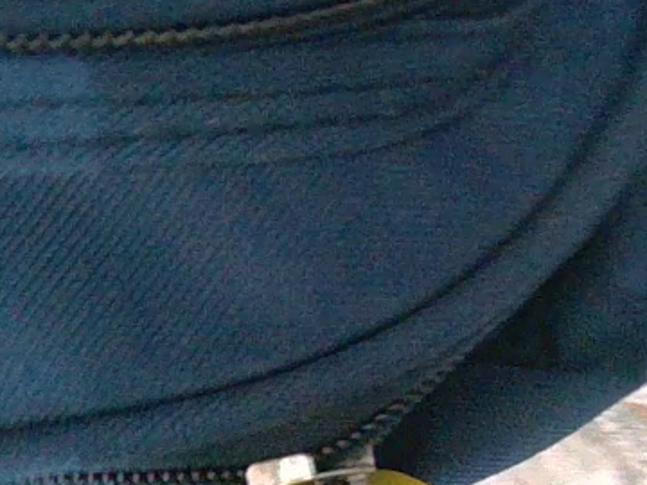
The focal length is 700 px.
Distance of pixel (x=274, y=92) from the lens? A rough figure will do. 7 centimetres
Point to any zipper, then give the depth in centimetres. (x=119, y=480), 7 centimetres
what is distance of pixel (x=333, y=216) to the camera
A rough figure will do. 7 centimetres
